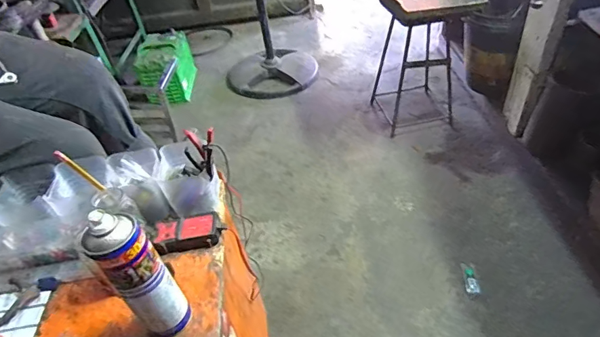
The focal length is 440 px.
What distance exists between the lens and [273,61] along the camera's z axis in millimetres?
2004

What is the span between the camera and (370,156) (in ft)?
5.22

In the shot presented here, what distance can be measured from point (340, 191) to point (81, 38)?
1.23 meters

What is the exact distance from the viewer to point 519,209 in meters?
1.32

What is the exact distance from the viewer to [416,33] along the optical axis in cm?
203.0

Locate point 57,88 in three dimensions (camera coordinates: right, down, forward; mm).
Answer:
(-527, -172, 1054)

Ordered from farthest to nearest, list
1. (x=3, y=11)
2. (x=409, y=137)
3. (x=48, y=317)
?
1. (x=409, y=137)
2. (x=3, y=11)
3. (x=48, y=317)

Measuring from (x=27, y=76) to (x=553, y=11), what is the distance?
4.332 ft

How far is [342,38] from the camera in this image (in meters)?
2.38

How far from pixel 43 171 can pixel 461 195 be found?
1141mm

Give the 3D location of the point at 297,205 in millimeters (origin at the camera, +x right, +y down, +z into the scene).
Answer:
(-1, 128, 1462)

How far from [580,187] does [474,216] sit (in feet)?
1.05

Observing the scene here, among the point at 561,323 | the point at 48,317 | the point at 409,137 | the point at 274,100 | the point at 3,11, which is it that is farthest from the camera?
the point at 274,100

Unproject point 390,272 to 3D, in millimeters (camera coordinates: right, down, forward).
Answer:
(264, 300, 1218)

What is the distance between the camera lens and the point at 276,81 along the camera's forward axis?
6.909ft

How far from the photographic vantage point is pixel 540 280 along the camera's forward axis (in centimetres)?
112.1

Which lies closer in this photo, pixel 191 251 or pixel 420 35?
pixel 191 251

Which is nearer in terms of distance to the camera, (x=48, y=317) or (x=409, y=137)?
(x=48, y=317)

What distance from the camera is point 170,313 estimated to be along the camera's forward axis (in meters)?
0.61

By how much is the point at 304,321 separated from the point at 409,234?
0.42m

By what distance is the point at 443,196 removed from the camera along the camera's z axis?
140.7cm

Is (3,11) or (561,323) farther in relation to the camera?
(3,11)

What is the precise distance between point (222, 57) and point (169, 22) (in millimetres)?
342
